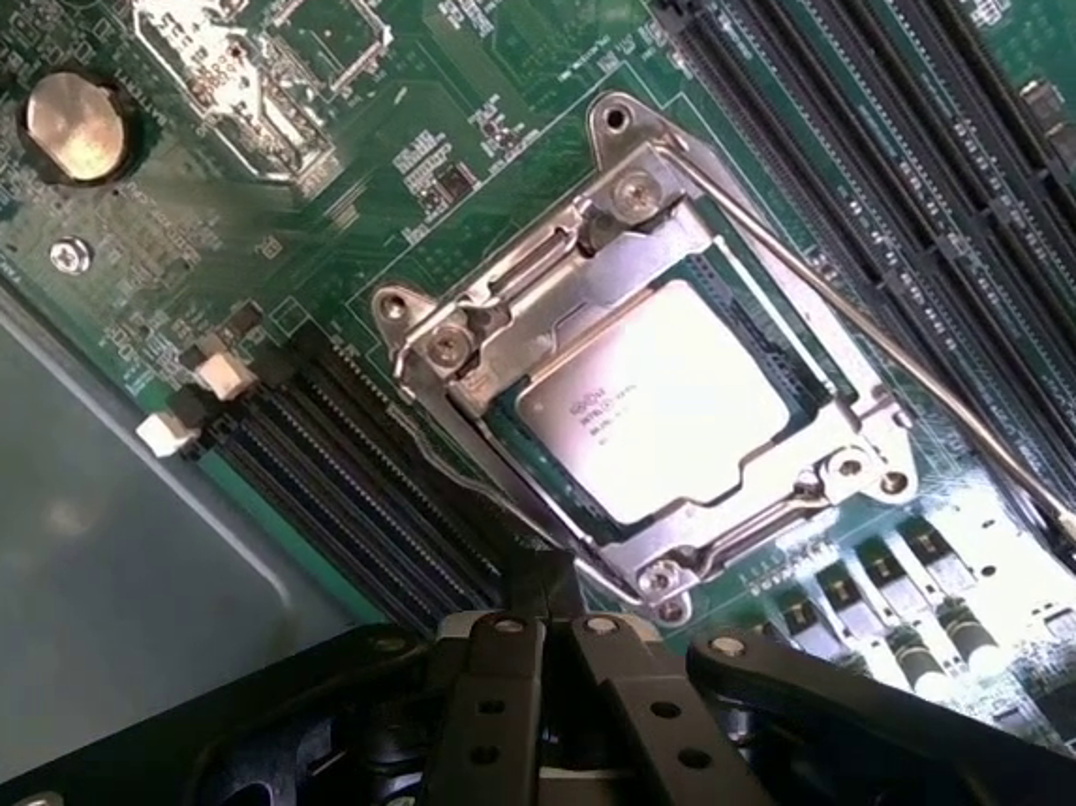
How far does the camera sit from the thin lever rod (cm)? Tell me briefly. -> That's 13.9 cm.
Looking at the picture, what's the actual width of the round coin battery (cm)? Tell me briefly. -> Approximately 2.1 cm.
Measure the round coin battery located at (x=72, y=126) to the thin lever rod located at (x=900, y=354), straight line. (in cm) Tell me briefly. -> ~16.3 cm
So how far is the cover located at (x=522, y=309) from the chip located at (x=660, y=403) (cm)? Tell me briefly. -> Around 3.3 cm, point to point.
